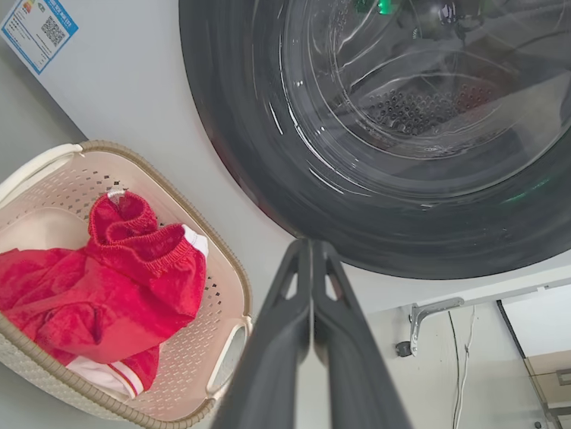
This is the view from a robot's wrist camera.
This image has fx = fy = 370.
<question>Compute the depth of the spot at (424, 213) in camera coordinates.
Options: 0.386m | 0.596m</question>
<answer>0.386m</answer>
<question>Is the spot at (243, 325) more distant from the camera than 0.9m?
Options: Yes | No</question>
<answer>No</answer>
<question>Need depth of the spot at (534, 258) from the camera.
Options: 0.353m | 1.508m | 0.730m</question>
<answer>0.353m</answer>
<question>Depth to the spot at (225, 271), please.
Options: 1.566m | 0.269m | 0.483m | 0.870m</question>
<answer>0.483m</answer>
